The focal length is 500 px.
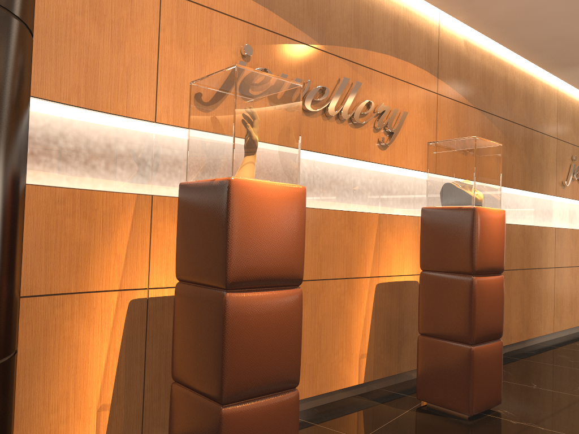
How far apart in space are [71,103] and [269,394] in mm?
1687

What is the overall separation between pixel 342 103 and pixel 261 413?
2.39 meters

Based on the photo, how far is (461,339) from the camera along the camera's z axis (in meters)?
3.55

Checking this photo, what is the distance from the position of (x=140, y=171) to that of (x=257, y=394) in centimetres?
133

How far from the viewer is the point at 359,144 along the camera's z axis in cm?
391

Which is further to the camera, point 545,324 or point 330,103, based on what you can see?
point 545,324

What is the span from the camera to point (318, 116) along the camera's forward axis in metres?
3.61

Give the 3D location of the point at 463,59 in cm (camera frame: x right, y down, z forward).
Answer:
(172, -155, 495)

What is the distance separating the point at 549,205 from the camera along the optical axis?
6336 millimetres

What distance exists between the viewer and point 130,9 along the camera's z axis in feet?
8.79

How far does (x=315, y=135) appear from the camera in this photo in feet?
11.8

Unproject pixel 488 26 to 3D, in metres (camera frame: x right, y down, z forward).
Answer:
(1.91, -1.83, 4.81)

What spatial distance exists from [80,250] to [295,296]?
43.0 inches

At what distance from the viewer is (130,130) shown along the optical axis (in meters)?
2.68

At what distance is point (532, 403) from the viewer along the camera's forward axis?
3.92m

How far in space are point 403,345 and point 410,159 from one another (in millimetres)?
1601

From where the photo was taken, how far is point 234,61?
123 inches

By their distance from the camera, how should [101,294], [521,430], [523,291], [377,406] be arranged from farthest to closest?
[523,291]
[377,406]
[521,430]
[101,294]

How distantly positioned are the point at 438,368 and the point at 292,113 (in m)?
2.30

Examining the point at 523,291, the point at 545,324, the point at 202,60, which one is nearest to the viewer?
the point at 202,60

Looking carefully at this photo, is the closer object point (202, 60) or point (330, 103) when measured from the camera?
point (202, 60)

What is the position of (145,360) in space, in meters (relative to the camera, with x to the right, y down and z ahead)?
(-0.79, 0.78, 2.74)

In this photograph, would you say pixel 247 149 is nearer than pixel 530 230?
Yes
